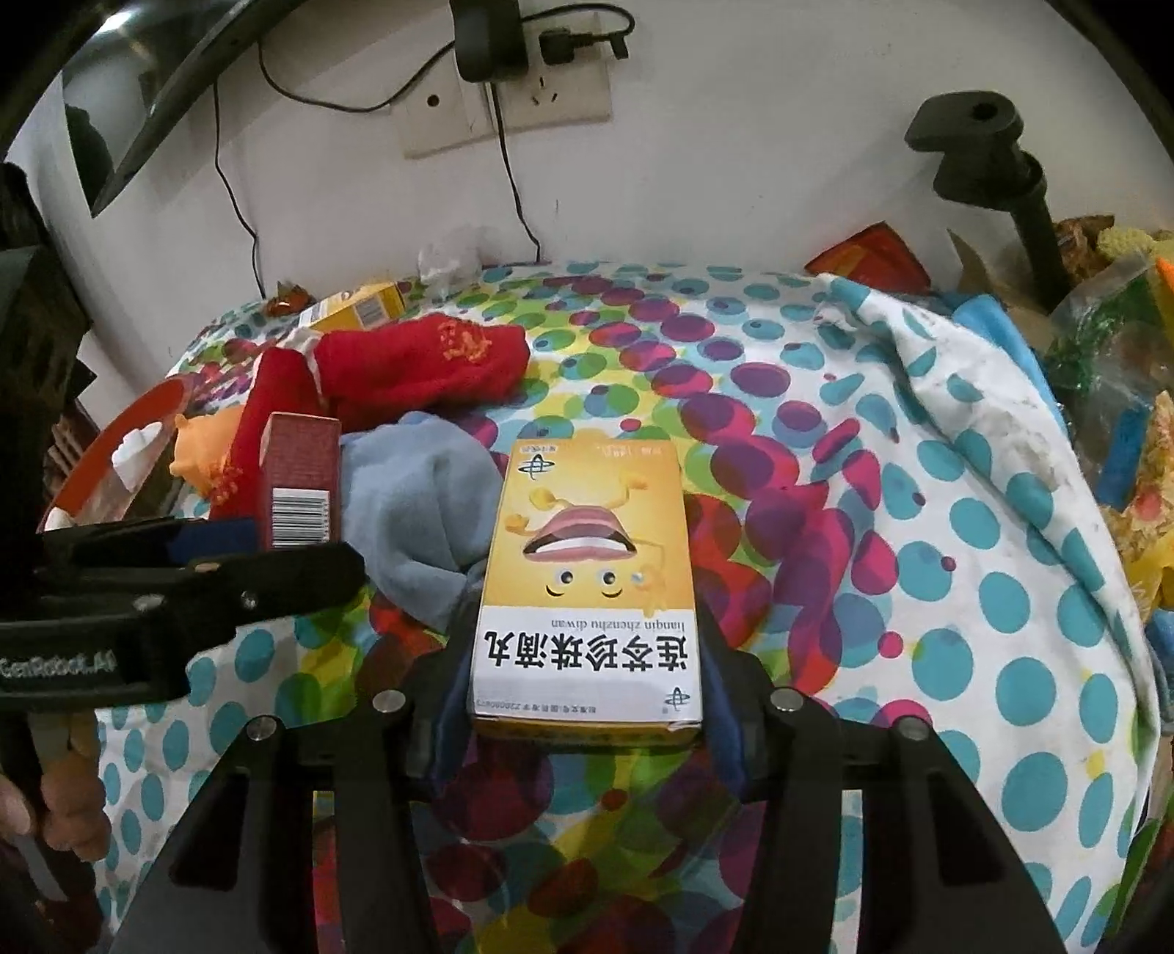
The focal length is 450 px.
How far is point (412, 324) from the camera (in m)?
0.20
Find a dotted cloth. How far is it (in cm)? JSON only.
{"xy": [954, 624], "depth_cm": 10.5}
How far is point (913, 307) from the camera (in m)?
0.15
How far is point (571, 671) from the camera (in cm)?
9.1
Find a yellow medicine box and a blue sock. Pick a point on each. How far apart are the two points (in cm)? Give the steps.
Yellow medicine box: pixel (587, 587), depth ≈ 10.4 cm
Blue sock: pixel (411, 514), depth ≈ 11.9 cm
Gap in the image plane ≈ 5.1 cm
Depth gap = 11.9 − 10.4 = 1.5 cm
Total distance = √(gap in the image plane² + depth gap²) = √(5.1² + 1.5²) = 5.3 cm
